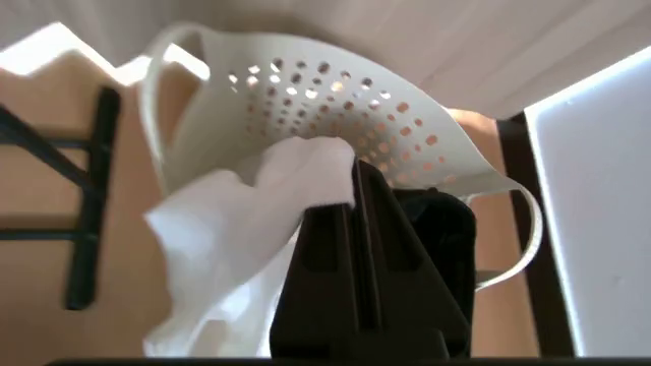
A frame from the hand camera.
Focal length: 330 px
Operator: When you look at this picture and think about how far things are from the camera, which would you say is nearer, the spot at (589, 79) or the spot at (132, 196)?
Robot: spot at (132, 196)
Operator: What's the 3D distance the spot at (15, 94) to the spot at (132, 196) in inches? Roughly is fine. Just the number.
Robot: 12
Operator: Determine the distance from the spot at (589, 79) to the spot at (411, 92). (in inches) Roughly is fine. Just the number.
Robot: 22
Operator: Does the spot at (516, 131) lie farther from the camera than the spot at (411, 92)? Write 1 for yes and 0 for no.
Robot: 1
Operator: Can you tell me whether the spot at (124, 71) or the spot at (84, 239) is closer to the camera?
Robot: spot at (84, 239)
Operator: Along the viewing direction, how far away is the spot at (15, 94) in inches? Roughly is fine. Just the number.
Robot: 24
